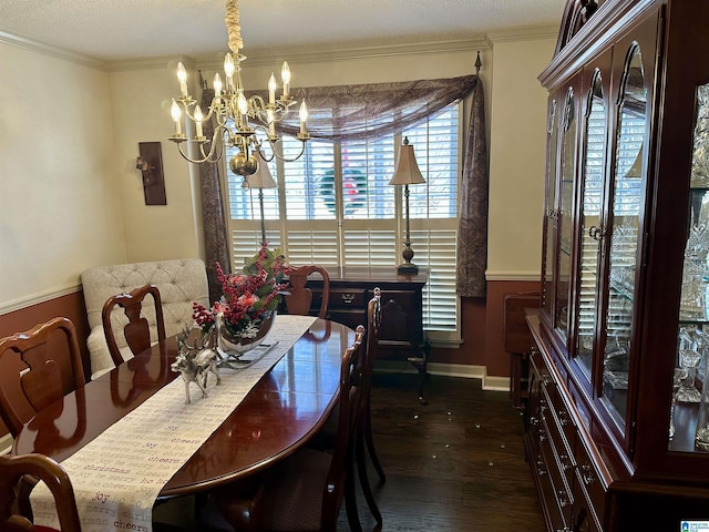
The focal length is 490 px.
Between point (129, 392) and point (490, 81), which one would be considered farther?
point (490, 81)

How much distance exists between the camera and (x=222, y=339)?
2111 millimetres

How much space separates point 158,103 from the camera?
3668 millimetres

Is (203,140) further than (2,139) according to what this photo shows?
No

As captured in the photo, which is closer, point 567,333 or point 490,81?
point 567,333

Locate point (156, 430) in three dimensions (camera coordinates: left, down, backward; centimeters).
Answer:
(65, 54, -161)

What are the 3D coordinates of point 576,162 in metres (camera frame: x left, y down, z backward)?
(-0.85, -0.40, -1.88)

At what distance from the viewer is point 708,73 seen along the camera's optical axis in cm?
104

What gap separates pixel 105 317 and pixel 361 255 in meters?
1.93

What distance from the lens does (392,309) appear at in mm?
3359

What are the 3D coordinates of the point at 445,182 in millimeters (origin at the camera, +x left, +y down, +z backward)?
(-664, -607, -3572)

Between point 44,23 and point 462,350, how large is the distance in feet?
11.2

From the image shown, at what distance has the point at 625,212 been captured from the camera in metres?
1.38

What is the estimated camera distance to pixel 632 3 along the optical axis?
3.97ft

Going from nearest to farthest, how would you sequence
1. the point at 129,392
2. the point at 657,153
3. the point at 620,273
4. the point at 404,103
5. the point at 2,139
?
the point at 657,153 → the point at 620,273 → the point at 129,392 → the point at 2,139 → the point at 404,103

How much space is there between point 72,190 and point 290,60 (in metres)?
1.79

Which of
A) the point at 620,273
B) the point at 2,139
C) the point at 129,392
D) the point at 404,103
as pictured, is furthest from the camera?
the point at 404,103

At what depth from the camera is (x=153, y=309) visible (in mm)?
3551

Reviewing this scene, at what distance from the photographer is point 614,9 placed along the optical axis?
132cm

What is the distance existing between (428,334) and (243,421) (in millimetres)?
2280

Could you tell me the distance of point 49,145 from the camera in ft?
10.5

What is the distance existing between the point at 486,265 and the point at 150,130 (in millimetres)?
2701

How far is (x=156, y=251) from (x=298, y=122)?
152cm
